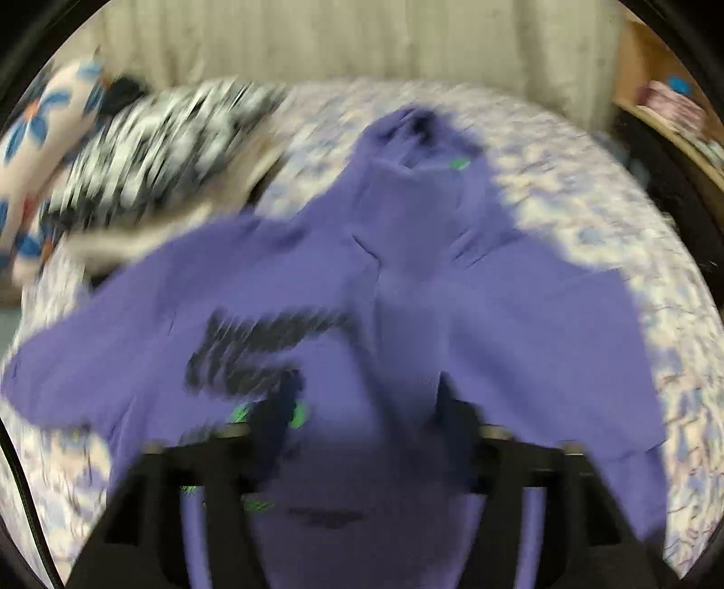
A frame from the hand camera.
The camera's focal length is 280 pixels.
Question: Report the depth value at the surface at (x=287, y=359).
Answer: roughly 19.1cm

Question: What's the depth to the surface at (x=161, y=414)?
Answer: roughly 15.6cm

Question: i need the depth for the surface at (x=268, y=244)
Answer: roughly 24.3cm

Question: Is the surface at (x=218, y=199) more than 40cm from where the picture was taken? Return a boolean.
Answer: false

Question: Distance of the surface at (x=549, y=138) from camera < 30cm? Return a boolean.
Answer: false

